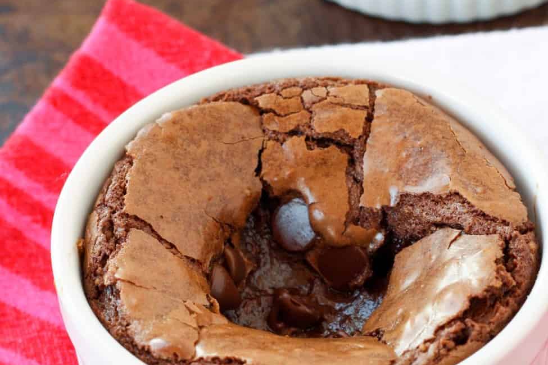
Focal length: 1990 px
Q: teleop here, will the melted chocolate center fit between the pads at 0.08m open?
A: yes
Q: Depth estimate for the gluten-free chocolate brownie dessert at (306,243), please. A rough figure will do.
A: Somewhere near 0.37m.
